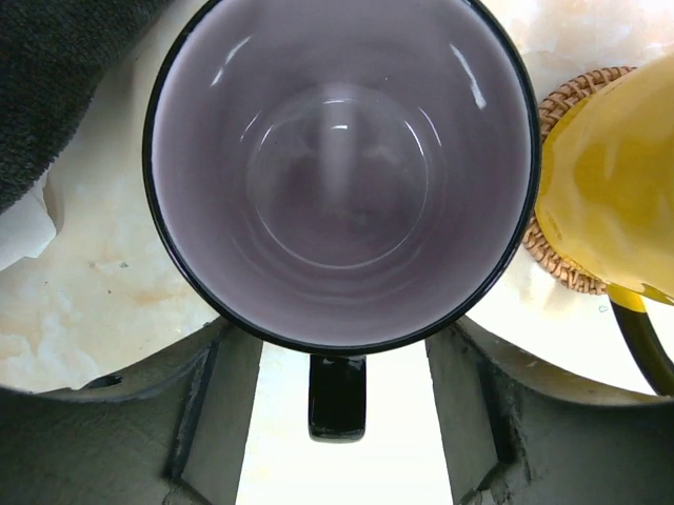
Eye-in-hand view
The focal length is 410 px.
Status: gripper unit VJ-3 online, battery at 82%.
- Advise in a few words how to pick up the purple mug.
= Grip its handle and keep it upright.
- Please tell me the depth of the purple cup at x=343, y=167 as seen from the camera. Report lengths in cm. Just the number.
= 13.5
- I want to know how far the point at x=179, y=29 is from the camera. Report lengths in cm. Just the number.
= 17.4
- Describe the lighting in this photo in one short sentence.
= The lighting is bright, with parts of the pale surface washed out and glossy reflections on the mugs.
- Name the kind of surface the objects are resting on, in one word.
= Tabletop
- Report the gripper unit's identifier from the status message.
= Gripper unit VJ-3
